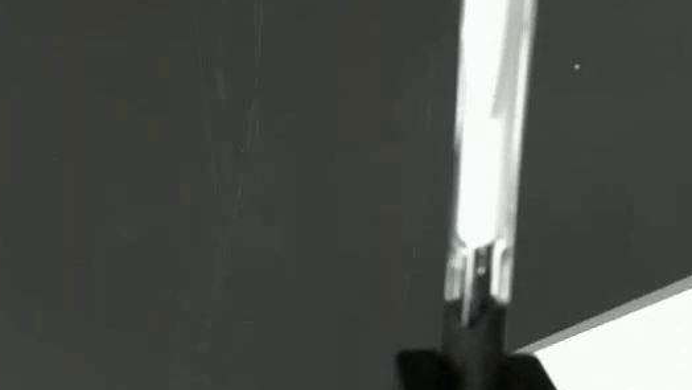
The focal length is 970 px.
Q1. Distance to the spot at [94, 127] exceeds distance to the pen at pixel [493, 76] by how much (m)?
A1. approx. 0.360 m

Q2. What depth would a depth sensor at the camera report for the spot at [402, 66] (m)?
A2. approx. 0.435 m

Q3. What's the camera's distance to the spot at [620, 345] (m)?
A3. approx. 0.553 m

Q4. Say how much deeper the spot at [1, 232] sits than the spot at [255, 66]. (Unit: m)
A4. approx. 0.141 m

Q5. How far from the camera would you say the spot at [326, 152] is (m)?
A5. approx. 0.482 m

